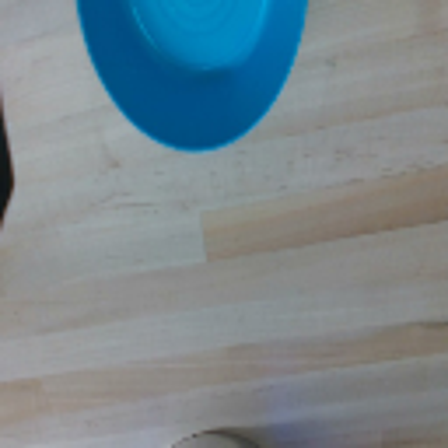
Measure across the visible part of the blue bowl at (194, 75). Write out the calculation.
True size ≈ 10.2 cm
Opposite edges: (99, 75), (285, 75)
Size in pixels = 285 - 99 = 186 px
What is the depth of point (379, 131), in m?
0.291
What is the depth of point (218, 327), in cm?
37.2
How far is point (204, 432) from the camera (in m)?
0.435
